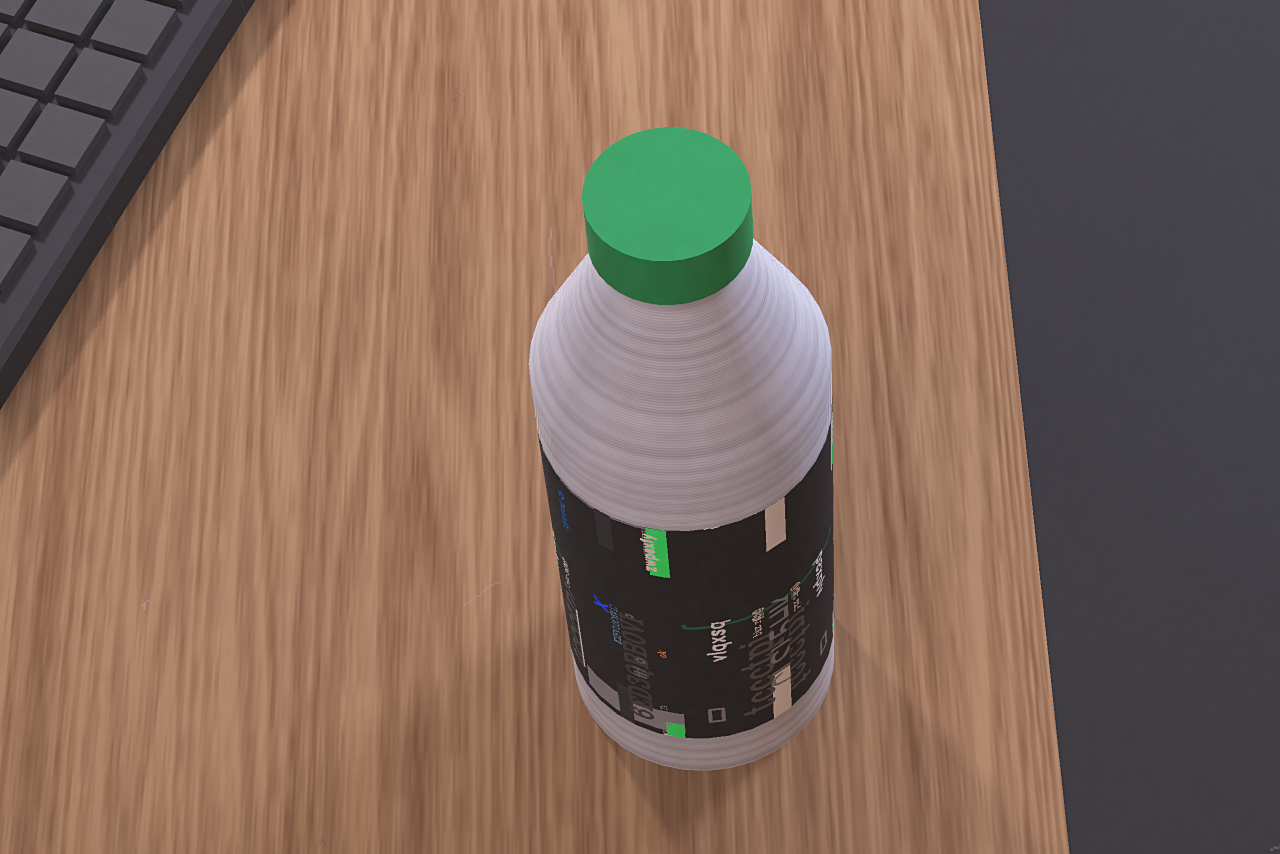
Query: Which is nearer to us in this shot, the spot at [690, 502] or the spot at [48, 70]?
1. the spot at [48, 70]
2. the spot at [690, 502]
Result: 2
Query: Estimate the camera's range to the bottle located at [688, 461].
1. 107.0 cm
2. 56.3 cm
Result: 2
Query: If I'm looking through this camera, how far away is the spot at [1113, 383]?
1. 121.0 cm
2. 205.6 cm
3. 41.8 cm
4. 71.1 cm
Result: 4
